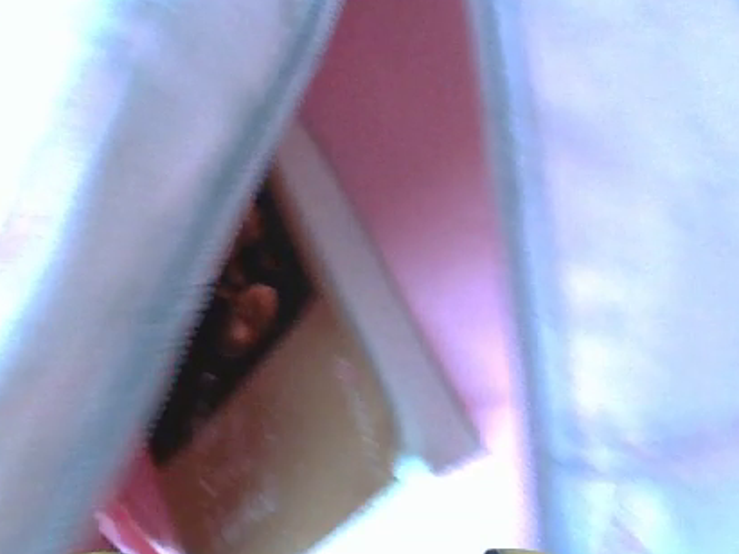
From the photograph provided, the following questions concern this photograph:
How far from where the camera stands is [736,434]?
0.631ft

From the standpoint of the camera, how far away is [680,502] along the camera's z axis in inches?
7.84

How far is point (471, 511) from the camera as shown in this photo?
0.231 m

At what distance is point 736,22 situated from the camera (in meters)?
0.199

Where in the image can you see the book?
(281,441)

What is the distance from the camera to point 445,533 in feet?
0.777
